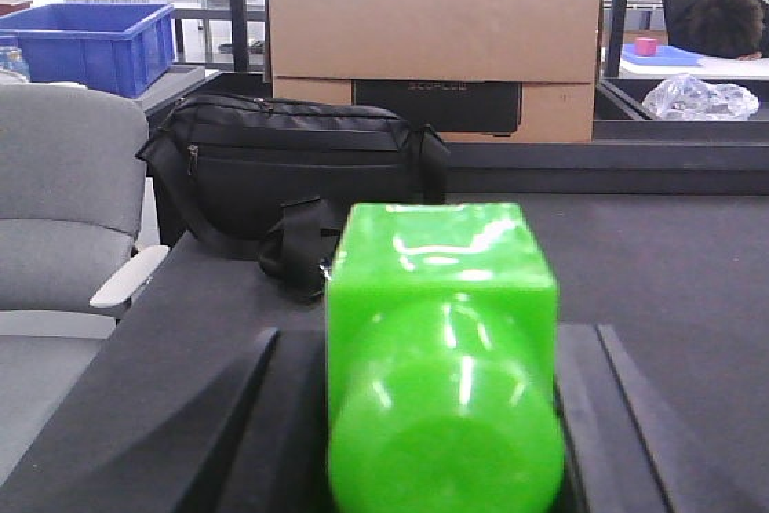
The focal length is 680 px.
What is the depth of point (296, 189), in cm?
80.0
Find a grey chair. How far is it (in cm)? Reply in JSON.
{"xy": [62, 195], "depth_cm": 118.9}
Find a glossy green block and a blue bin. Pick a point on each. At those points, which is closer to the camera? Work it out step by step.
Glossy green block: at (444, 415), depth ≈ 7.6 cm
Blue bin: at (86, 40), depth ≈ 142.5 cm
Comparison: 7.6 < 142.5
Answer: glossy green block
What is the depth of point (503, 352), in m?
0.082
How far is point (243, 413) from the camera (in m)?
0.085
